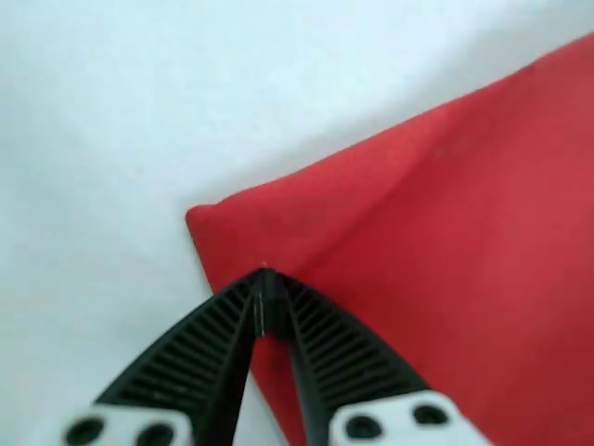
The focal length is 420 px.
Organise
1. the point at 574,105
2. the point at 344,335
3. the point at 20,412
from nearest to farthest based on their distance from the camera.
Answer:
the point at 344,335 → the point at 574,105 → the point at 20,412

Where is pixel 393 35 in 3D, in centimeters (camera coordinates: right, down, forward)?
(3.0, -5.7, 12.9)

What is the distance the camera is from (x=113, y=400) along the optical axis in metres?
0.080

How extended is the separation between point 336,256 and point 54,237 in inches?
3.87

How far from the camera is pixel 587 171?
13.0 centimetres

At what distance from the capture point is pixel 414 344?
14.1 cm

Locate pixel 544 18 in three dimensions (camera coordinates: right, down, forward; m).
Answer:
(0.074, -0.061, 0.125)

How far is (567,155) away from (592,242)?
29mm

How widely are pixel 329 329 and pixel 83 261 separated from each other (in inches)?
3.79

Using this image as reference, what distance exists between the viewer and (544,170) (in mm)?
131

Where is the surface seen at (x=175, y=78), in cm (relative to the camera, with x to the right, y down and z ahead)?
(-3.9, -4.7, 13.5)

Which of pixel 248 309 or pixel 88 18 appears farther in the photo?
pixel 88 18

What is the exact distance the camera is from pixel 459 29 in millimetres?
127

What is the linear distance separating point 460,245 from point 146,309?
4.33 inches

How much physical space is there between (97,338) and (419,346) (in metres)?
0.114

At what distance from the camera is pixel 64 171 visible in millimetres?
143

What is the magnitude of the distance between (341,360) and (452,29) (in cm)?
10.3

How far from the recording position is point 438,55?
0.423 feet

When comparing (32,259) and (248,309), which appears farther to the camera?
(32,259)

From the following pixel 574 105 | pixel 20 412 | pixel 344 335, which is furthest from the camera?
pixel 20 412

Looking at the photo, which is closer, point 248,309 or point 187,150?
point 248,309

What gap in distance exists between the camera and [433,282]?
0.138 metres

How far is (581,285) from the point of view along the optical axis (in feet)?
0.441
